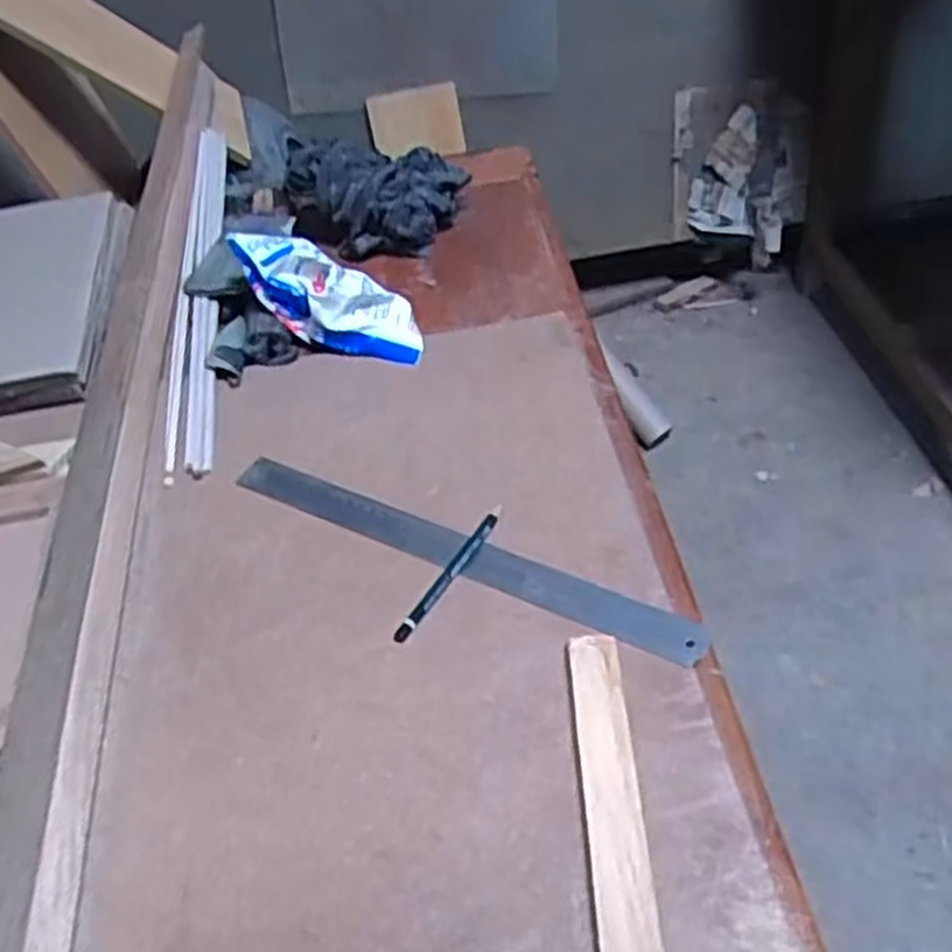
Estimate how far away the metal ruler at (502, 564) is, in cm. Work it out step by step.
Edge pixels: (248, 468), (708, 650)
Real size ≈ 30.5 cm
Size in pixels = √((708 − 248)² + (650 − 468)²) = 495 px
Focal length ≈ 940 px
Distance = focal length × real size ÷ size in pixels = 940 × 30.5 ÷ 495 = 57.9 cm
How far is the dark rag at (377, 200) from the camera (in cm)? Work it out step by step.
Edge pixels: (283, 190), (460, 205)
Real size ≈ 15.8 cm
Size in pixels = √((460 − 283)² + (205 − 190)²) = 178 px
Distance = focal length × real size ÷ size in pixels = 940 × 15.8 ÷ 178 = 83.4 cm
